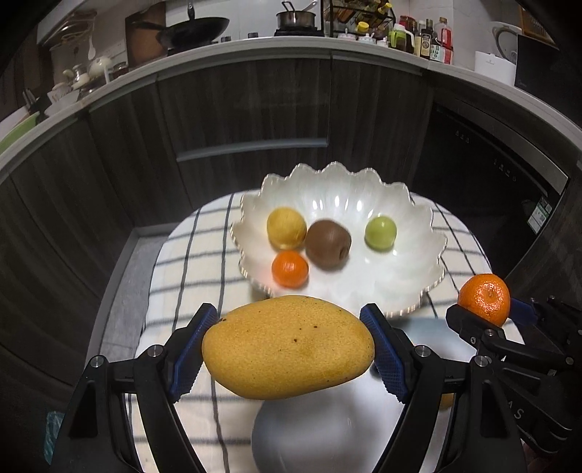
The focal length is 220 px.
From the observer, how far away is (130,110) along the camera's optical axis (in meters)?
0.561

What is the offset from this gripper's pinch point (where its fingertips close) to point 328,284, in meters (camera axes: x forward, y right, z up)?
(0.159, 0.053, -0.014)

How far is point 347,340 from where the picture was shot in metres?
0.084

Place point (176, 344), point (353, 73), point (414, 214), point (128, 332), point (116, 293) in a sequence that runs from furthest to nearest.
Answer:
1. point (116, 293)
2. point (128, 332)
3. point (353, 73)
4. point (414, 214)
5. point (176, 344)

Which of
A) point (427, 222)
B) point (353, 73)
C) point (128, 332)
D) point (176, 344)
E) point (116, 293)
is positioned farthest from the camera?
point (116, 293)

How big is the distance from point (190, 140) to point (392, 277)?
80.4 cm

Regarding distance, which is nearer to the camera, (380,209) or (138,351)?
(138,351)

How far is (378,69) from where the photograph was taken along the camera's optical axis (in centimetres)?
54.8

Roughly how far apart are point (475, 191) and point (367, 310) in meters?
0.708

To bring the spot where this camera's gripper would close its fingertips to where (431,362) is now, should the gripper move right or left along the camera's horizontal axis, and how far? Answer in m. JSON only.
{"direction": "right", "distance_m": 0.051}

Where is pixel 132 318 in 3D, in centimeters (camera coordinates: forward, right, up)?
(75.7, -67.4, -30.5)

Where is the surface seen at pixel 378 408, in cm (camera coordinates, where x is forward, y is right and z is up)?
(17.9, 9.6, -17.2)

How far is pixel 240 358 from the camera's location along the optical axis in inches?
3.02

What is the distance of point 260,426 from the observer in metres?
0.160

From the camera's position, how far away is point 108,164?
702 mm

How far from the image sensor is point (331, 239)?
277 mm

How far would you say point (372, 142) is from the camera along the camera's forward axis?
775 millimetres

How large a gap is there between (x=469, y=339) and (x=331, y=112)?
798mm

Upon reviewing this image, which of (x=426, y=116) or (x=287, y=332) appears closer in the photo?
(x=287, y=332)

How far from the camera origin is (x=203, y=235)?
1.201ft

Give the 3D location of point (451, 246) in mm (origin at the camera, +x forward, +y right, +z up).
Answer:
(331, 299, 2)

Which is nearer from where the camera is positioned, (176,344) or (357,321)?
(176,344)

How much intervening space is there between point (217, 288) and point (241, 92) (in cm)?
66.1

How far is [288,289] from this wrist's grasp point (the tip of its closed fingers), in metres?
0.146

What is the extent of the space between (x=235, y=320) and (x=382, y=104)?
874mm

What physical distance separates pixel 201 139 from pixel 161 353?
2.750 ft

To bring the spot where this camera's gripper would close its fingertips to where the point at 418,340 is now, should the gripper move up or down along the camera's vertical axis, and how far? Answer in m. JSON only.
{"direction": "down", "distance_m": 0.078}
